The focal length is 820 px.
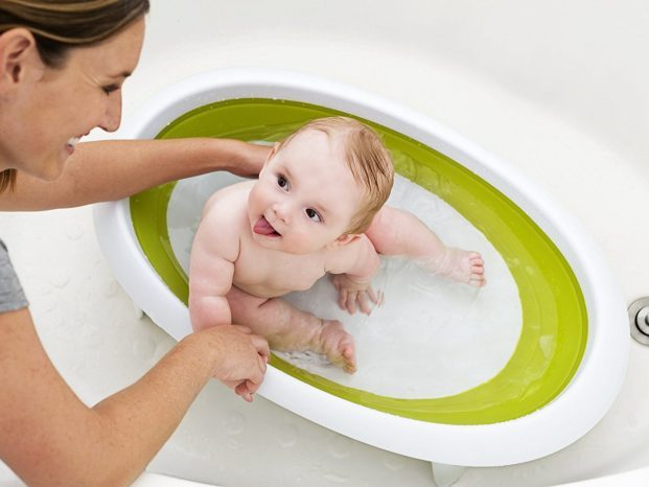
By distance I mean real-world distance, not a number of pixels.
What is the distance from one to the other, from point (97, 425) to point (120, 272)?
0.45 meters

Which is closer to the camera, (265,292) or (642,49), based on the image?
(265,292)

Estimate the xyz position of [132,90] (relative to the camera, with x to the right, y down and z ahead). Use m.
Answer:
(-0.41, -0.32, 1.73)

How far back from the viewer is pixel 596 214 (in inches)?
62.0

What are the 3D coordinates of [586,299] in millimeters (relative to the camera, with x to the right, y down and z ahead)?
(408, 87, 1269)

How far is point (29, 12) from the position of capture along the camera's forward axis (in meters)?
0.62

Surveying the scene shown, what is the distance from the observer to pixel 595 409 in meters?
1.15

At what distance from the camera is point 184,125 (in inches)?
54.4

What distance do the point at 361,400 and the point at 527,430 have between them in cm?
25

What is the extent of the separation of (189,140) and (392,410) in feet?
1.67

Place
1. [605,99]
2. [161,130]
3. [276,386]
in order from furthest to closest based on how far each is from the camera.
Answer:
[605,99]
[161,130]
[276,386]

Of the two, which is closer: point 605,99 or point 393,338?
point 393,338

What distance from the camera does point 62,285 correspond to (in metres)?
1.49

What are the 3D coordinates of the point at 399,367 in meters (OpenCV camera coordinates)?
(0.12, 0.20, 1.29)

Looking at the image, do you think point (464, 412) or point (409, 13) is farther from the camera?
point (409, 13)

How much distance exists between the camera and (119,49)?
709 mm

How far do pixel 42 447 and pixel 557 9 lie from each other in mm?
1292

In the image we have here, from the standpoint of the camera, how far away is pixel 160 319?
1216 mm

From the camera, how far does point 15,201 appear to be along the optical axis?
1.10 meters

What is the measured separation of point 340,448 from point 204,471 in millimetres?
221

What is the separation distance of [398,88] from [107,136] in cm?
62

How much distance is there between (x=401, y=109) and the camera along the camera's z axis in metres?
1.38

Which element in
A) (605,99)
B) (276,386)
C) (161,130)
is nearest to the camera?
(276,386)
